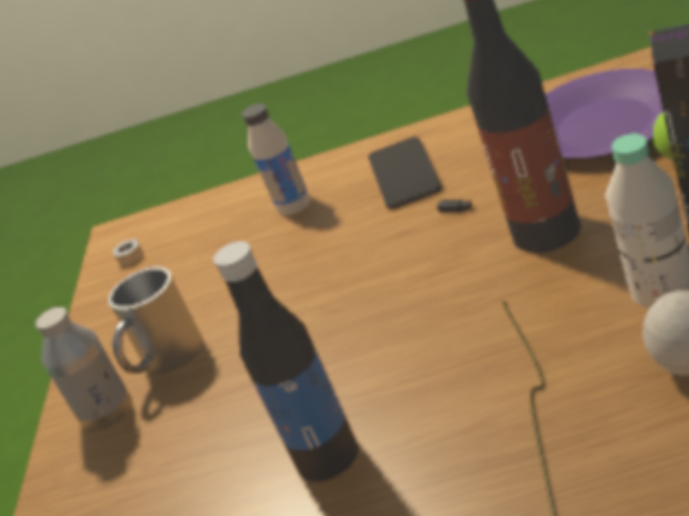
Which sits in front relative to the camera, the phone at x=404, y=173 or the ball at x=685, y=333? Tell me briefly.
the ball
Along the viewing direction, how far away is the spot at x=109, y=326? Tell me briefly.
Roughly 52.7 inches.
Give me the range from the camera to the spot at x=178, y=240. Tell me briefly.
Depth: 57.2 inches.
How far away from the viewer does the spot at x=151, y=328 sit? Tell me briefly.
About 47.0 inches.
Which is closer to where the photo was taken from, the spot at x=395, y=295 or the spot at x=663, y=251? Tell me briefly.
The spot at x=663, y=251 sits closer.
what is distance of the spot at x=173, y=331 to the camera
Tell me briefly.
47.4 inches, roughly.
If I'm looking through this camera, how far away is the spot at x=264, y=333? Tell me briefly.
It's 36.6 inches away.
How far are the spot at x=109, y=326 and the ball at x=685, y=333 from each other? Tell me briefly.
About 27.4 inches apart.
